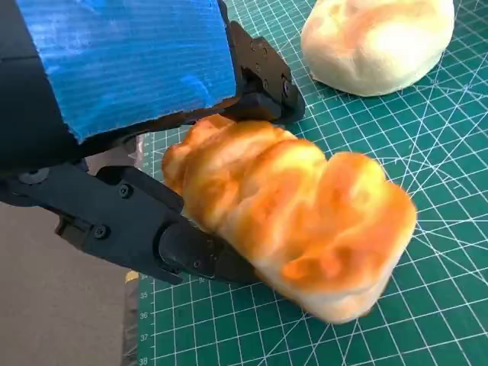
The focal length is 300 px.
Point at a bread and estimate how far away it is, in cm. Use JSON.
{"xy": [290, 206], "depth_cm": 10.2}
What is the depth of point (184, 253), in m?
0.090
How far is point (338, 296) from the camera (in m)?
0.091
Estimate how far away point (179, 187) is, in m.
0.132
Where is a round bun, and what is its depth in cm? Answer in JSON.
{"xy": [377, 41], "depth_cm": 14.7}
